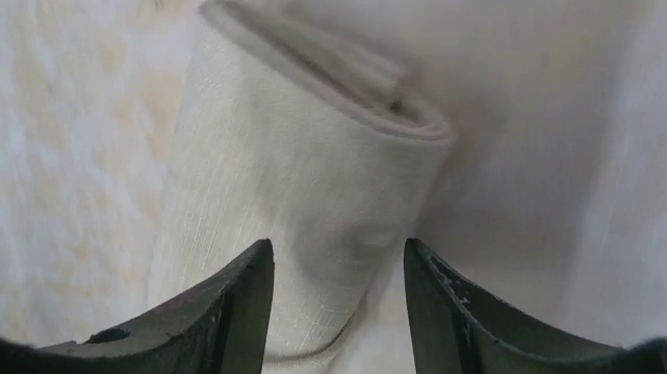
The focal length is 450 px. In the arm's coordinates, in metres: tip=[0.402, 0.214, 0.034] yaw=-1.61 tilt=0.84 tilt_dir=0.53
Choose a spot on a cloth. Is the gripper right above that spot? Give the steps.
Cloth: at (312, 139)
Spot straight below the gripper: (344, 245)
Error right in the picture ≈ -0.008 m
Error up in the picture ≈ 0.036 m
Picture right, in the arm's axes = (cos(yaw), sin(yaw)) = (cos(-1.61), sin(-1.61)) = (-0.039, -0.999)
Picture up, in the arm's axes = (-sin(yaw), cos(yaw)) = (0.999, -0.039)
Move = error right × picture right + error up × picture up = -0.008 × (-0.039, -0.999) + 0.036 × (0.999, -0.039) = (0.036, 0.007) m
Goal = tip + move = (0.402, 0.214) + (0.036, 0.007) = (0.438, 0.221) m
Distance to move = √(0.036² + 0.007²) = 0.037 m
Lined up (within 0.02 m)? 0.037 ≥ 0.02, so no
